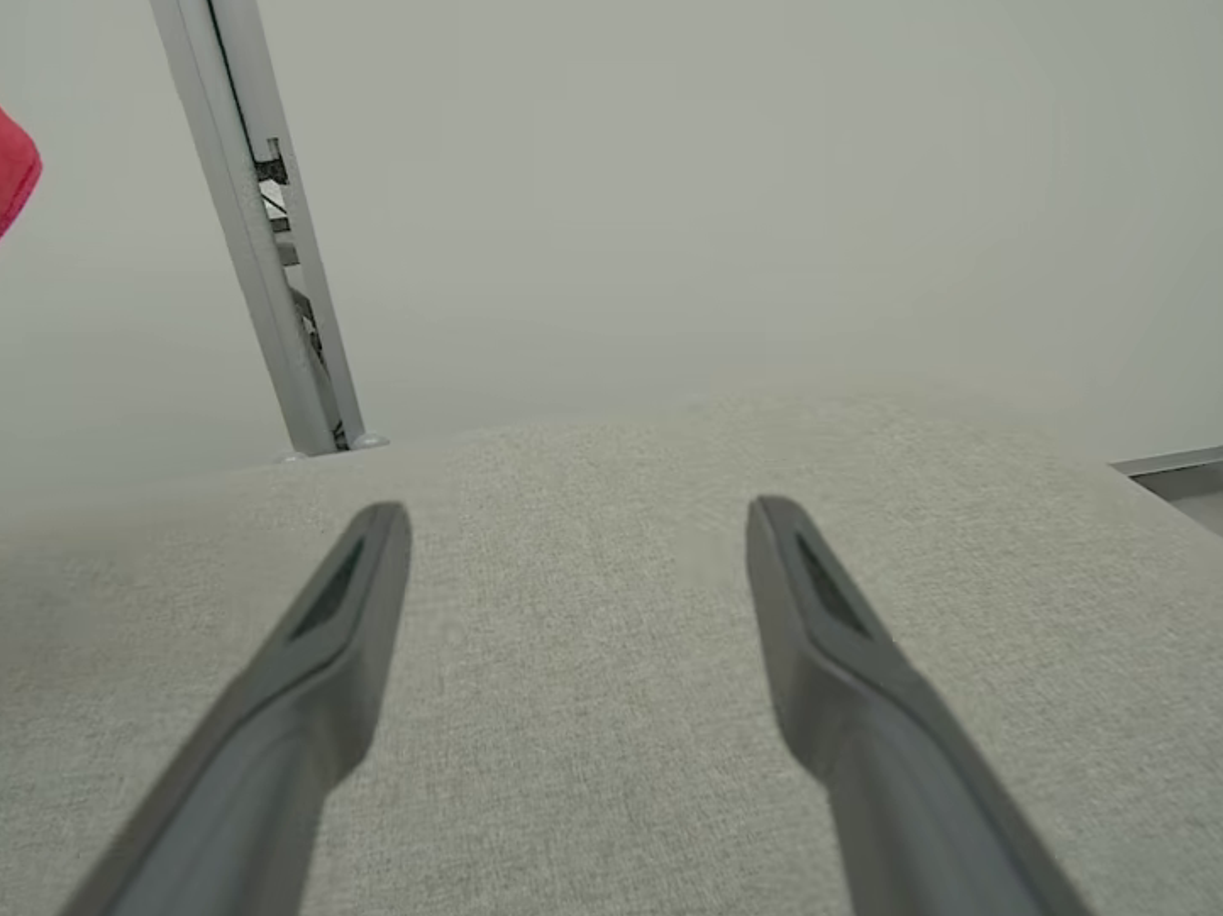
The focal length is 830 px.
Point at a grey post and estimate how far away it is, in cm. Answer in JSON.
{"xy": [227, 112], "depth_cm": 63.0}
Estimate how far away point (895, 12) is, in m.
0.653
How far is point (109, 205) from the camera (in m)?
0.636
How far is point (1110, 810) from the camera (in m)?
0.215
